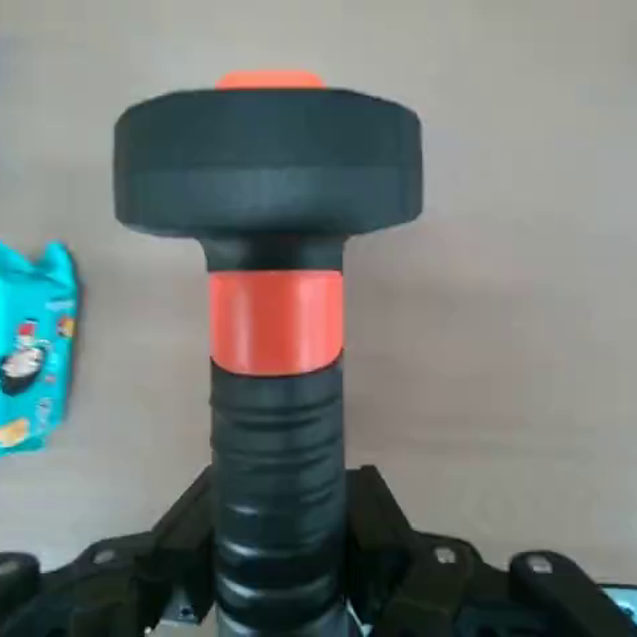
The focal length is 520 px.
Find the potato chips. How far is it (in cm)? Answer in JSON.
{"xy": [12, 351], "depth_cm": 27.6}
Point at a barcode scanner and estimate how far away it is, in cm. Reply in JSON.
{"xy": [272, 332], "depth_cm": 9.2}
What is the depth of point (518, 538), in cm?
37.5
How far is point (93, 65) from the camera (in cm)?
28.8
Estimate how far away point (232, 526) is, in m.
0.101
